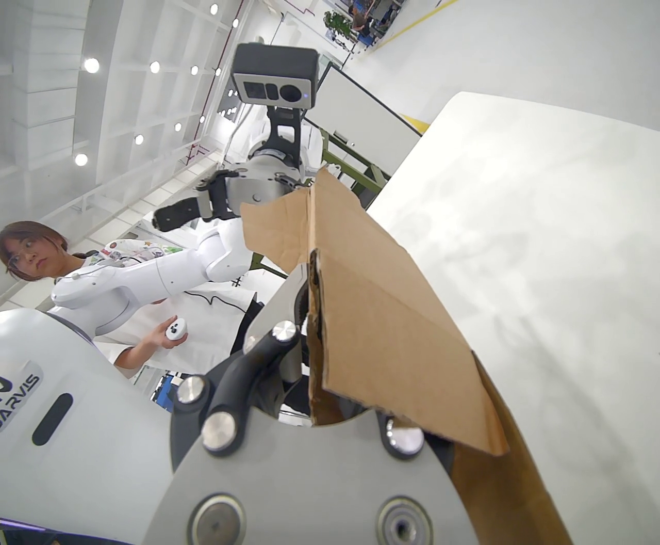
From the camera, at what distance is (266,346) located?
7.6cm

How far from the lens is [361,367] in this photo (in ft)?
0.201

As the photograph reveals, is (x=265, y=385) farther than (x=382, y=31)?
No

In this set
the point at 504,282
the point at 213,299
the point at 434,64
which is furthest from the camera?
the point at 434,64

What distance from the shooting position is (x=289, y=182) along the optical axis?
0.225 metres

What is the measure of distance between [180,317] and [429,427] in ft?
3.032

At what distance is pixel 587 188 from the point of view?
215mm

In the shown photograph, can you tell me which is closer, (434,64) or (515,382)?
(515,382)

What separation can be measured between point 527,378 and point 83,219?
665.6 cm

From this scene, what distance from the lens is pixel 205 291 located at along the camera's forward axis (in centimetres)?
89.0

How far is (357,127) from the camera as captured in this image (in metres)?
1.409

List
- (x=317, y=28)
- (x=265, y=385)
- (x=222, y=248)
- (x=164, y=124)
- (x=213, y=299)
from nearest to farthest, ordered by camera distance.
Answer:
1. (x=265, y=385)
2. (x=222, y=248)
3. (x=213, y=299)
4. (x=317, y=28)
5. (x=164, y=124)

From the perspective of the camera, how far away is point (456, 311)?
0.296 m

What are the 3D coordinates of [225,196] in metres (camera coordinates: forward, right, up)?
(0.227, -0.093, 0.057)

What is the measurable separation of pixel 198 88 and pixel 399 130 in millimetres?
6712

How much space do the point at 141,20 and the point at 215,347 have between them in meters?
5.894

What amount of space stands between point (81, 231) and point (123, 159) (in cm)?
171.8

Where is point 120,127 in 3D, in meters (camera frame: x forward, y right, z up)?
(4.562, -4.033, 2.538)

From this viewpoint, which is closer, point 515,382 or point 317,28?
point 515,382

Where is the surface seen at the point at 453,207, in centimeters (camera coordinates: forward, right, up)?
(37.2, 19.8, 7.7)

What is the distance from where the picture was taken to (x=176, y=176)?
621.8cm

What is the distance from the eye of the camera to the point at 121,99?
4269 millimetres

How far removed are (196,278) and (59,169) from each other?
5.628m
